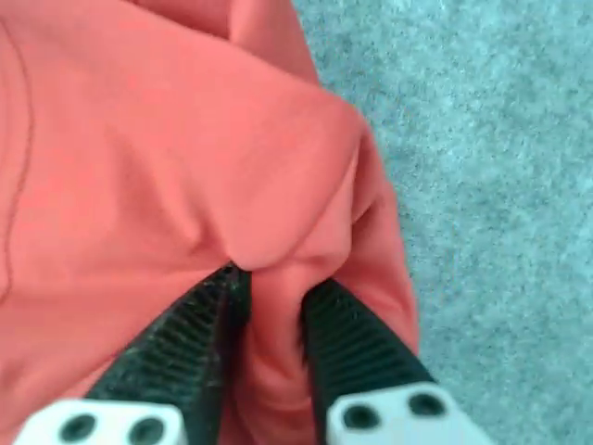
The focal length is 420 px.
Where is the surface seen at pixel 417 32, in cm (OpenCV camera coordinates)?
(3.9, -5.6, 12.9)

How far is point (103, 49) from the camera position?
0.126 metres

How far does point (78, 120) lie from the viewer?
13.0 cm

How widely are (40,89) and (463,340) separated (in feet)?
0.520

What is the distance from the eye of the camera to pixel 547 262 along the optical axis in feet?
0.466

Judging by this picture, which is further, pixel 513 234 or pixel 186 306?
pixel 513 234

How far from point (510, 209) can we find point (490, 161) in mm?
17

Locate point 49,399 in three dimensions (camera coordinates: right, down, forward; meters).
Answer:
(-0.074, 0.056, 0.130)

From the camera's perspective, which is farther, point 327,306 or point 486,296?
point 486,296

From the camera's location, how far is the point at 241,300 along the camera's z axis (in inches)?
4.67

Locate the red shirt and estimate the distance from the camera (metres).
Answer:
(167, 167), 0.128 metres

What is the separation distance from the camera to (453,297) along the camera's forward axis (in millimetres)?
142

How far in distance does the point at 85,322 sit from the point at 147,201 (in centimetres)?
4.2

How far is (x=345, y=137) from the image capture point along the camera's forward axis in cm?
11.2

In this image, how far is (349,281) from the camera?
12.7 centimetres

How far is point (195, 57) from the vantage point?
4.85 inches

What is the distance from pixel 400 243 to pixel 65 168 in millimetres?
106
